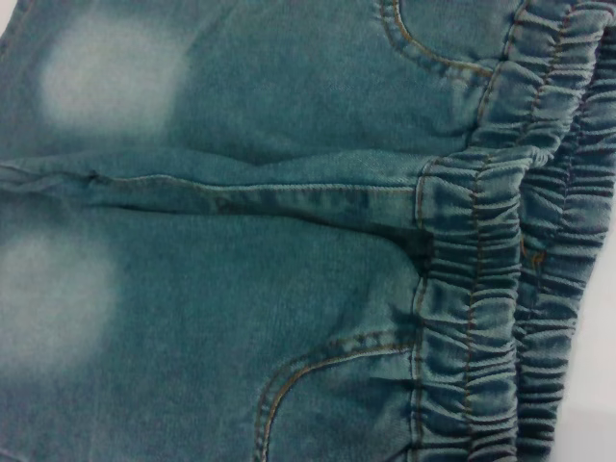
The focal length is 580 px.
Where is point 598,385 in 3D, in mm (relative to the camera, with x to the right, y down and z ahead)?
(108, 58, 225)

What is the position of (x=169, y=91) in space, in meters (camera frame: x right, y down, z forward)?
(-0.096, -0.094, 0.388)

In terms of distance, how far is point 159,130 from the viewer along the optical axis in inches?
15.03

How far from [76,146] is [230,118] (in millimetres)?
137

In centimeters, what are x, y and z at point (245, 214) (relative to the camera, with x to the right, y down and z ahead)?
(-3.7, -1.0, 31.6)

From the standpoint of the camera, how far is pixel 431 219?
0.250 meters

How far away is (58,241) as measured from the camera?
0.393m

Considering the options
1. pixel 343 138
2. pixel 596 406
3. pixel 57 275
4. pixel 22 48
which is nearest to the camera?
pixel 596 406

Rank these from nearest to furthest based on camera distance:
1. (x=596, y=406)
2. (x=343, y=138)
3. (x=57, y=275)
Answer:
(x=596, y=406)
(x=343, y=138)
(x=57, y=275)

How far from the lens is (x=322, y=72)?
32.8cm

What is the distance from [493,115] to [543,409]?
12.8 cm

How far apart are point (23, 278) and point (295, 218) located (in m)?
0.222

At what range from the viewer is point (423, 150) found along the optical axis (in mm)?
283

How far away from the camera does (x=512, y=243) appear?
238mm

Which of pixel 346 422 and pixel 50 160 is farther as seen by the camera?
pixel 50 160

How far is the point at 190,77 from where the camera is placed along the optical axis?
1.256ft

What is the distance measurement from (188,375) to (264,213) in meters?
0.094

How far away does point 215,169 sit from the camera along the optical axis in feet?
1.050

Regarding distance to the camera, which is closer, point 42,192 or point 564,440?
point 564,440

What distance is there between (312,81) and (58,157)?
0.174 m

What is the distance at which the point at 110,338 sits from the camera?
34.4 centimetres

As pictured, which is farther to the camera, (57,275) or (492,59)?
(57,275)

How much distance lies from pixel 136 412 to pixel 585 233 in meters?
0.241
